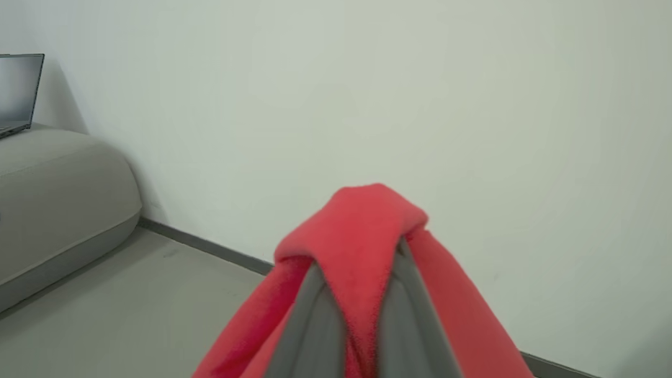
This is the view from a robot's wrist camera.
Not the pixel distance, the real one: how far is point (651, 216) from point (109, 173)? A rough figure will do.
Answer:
About 116 centimetres.
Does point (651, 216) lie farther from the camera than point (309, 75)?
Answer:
no
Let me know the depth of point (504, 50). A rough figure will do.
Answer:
44 centimetres from the camera.
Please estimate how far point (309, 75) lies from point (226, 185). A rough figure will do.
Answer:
approx 38 centimetres
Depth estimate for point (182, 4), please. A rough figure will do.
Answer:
70 centimetres, roughly.
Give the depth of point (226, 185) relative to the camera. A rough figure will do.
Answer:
I'd estimate 87 centimetres.
